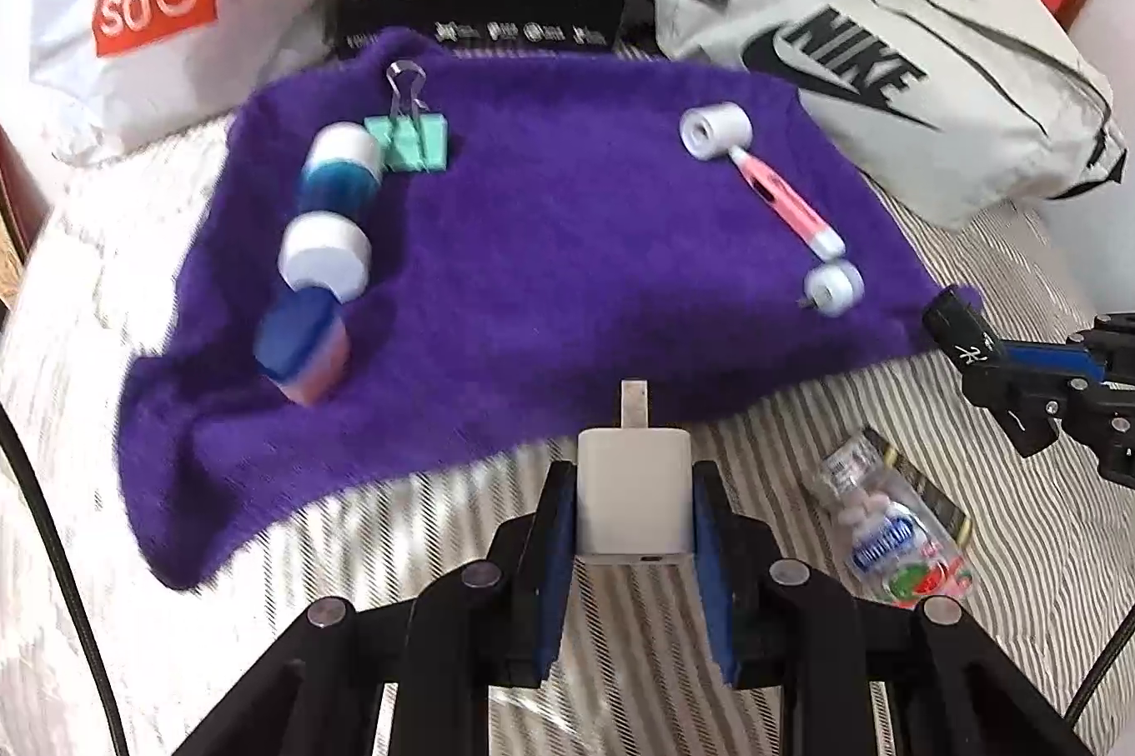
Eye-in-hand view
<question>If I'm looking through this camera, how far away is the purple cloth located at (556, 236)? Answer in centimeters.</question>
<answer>22.9</answer>
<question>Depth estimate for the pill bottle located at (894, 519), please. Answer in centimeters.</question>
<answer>16.2</answer>
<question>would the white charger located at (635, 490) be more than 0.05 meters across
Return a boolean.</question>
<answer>false</answer>
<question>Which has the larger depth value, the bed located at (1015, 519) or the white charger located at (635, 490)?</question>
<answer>bed</answer>
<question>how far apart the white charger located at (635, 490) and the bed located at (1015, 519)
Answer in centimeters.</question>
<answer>24.4</answer>
